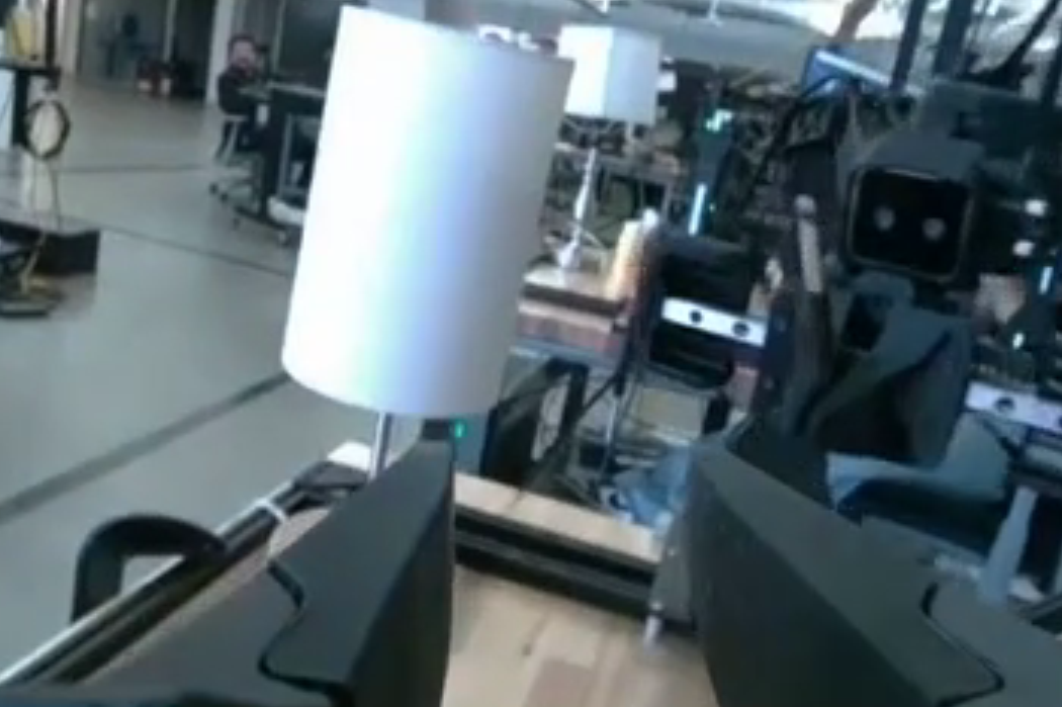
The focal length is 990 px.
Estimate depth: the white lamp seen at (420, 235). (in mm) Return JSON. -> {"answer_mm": 622}
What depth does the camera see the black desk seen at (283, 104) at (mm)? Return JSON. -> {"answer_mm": 5438}
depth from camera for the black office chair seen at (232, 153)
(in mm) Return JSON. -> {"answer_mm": 5693}
